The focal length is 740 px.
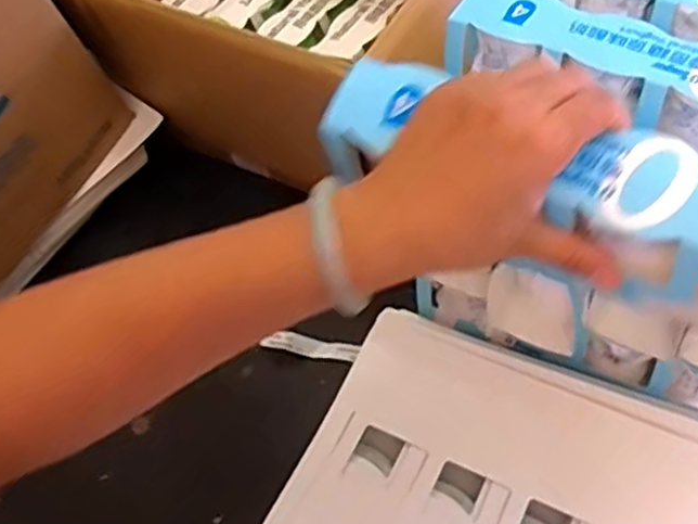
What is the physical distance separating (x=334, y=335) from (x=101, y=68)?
1.064 feet

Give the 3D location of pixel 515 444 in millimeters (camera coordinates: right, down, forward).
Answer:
(122, 129, 533)

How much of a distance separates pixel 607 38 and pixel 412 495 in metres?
0.331

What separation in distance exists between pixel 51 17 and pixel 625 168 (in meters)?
0.515

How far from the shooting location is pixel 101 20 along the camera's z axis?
26.98 inches

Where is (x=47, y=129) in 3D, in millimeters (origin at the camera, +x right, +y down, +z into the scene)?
(-248, -116, 676)

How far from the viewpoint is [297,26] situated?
0.745m

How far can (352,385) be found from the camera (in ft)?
1.896

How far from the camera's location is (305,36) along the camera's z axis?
0.744 metres

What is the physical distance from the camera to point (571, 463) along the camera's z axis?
0.512 meters

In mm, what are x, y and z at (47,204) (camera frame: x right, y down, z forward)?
(-255, -54, 703)

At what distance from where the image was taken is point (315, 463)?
1.820 ft

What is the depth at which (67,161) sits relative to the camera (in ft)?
2.313

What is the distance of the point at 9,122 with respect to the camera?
64.4 cm

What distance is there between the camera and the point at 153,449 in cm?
65.0

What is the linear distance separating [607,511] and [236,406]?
0.312 m

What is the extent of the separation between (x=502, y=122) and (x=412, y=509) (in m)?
0.307

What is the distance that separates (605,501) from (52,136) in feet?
1.757
